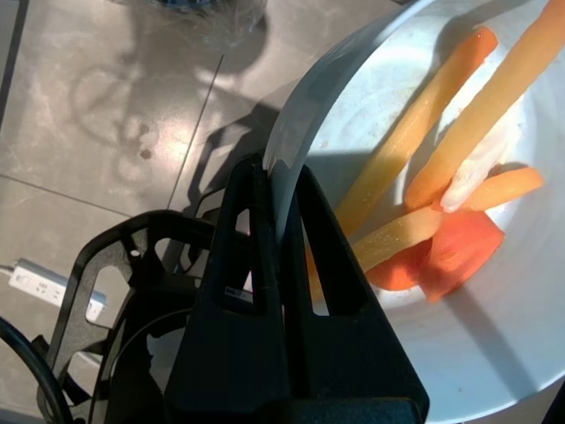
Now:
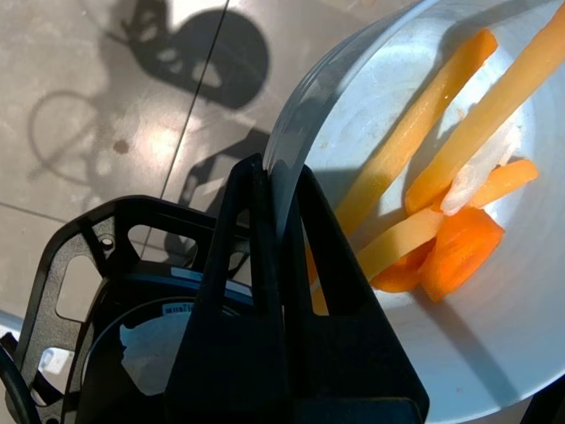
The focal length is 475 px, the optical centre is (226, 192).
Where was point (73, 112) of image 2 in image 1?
[112, 129]
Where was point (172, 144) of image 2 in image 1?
[182, 153]
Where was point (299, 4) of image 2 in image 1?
[275, 54]
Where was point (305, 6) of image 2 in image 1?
[279, 56]
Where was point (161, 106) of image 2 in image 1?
[174, 125]
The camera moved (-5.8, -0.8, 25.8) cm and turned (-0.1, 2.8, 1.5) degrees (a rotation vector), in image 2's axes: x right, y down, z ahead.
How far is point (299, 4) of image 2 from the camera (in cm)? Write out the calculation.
Match in image 1: (275, 54)
Lens distortion: small
Without the rotation = (275, 54) rotated by (0.1, -2.8, -1.5) degrees = (248, 53)
Disparity in x = 248 - 299 = -51 px
Pixels from centre = 248 - 226 = 22 px
Depth = (focal length · move right - pixels from centre · move ahead) / disparity = (475 · (-5.8) - 22 · 25.8) / (-51) = (-2755 - 567.6) / (-51) = -3322.6 / (-51) = 65.1 cm
